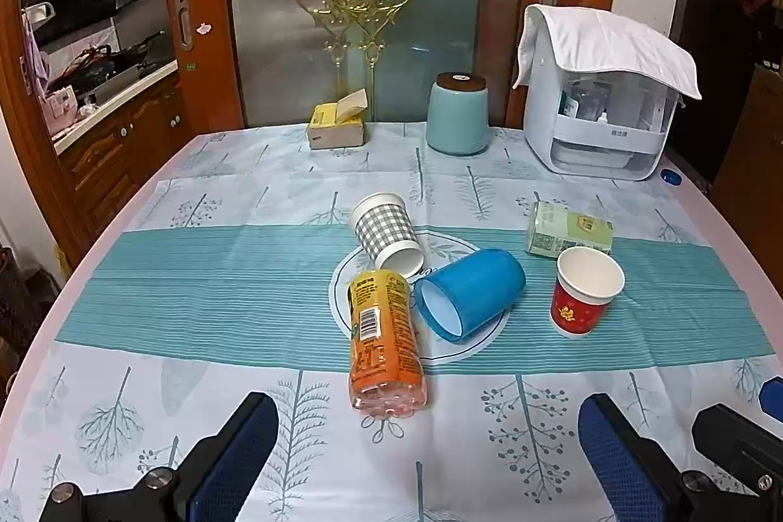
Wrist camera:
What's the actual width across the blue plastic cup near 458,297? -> 6 centimeters
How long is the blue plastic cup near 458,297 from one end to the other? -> 11 centimeters
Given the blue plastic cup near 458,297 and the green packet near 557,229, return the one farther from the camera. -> the green packet
